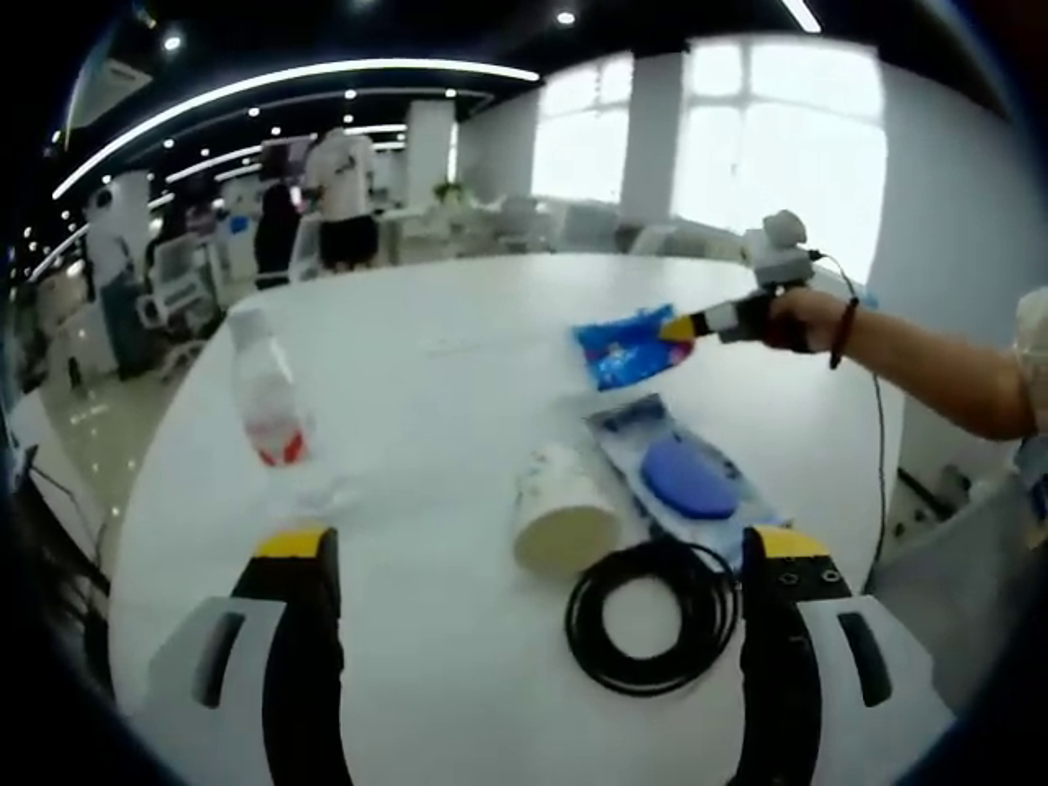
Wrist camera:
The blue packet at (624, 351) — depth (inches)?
13.8 inches
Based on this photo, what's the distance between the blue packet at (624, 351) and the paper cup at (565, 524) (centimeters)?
20.5 centimeters
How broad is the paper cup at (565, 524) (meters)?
0.060 meters
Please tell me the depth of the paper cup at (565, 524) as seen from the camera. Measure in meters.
0.200 meters
